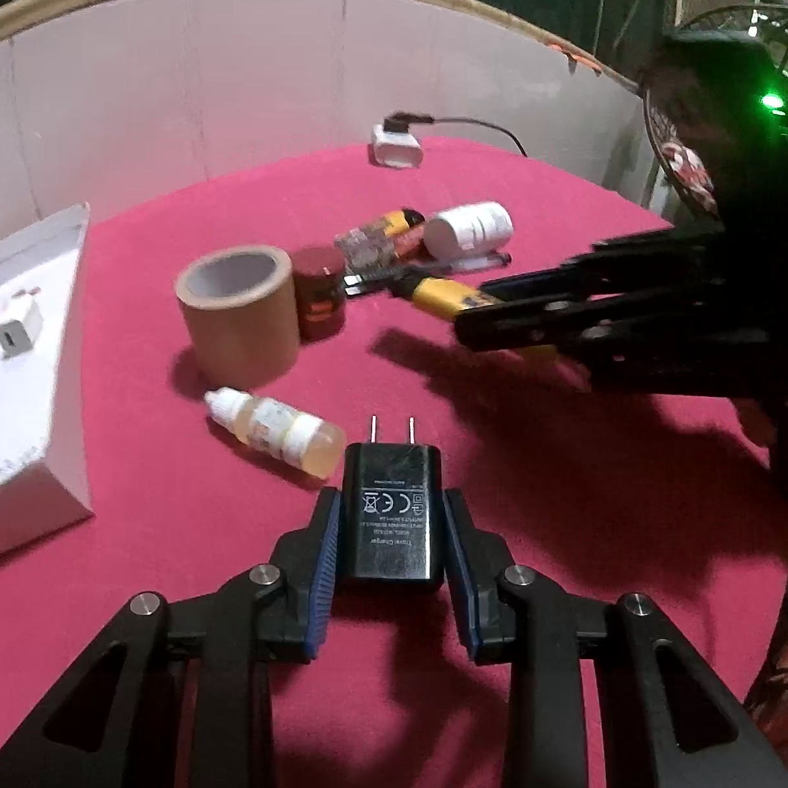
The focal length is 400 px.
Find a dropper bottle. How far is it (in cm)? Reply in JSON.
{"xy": [280, 431], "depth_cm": 14.0}
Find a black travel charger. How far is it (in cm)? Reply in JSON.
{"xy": [392, 509], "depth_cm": 10.8}
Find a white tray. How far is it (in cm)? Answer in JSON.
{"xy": [62, 384], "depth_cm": 12.9}
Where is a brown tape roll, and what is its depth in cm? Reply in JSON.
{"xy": [240, 319], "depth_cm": 14.8}
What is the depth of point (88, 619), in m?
0.099
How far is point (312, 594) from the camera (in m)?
0.074
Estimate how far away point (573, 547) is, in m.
0.136
